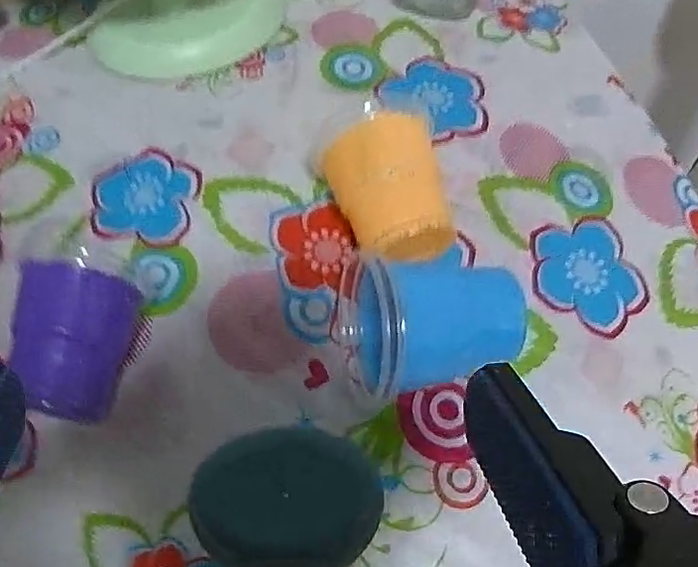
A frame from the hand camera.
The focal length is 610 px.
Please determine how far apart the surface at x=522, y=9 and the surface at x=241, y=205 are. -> It comes to 13.4in.
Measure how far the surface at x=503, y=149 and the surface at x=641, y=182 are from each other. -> My estimate is 4.4in.
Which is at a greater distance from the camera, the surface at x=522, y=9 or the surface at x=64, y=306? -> The surface at x=522, y=9 is more distant.
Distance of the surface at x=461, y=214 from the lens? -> Close to 15.4in.
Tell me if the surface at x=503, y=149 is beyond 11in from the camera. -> yes
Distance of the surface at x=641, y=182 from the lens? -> Estimated at 16.2in.
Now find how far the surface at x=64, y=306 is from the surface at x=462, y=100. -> It comes to 12.7in.
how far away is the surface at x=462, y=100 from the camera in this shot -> Its depth is about 17.6in.
